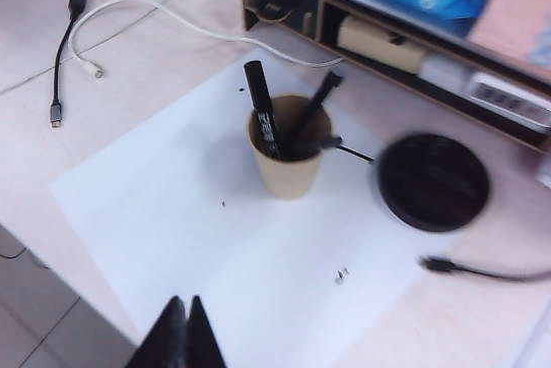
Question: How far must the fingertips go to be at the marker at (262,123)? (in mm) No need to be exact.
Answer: 316

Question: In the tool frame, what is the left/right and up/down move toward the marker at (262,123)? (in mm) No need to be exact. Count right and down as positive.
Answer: 30, 132

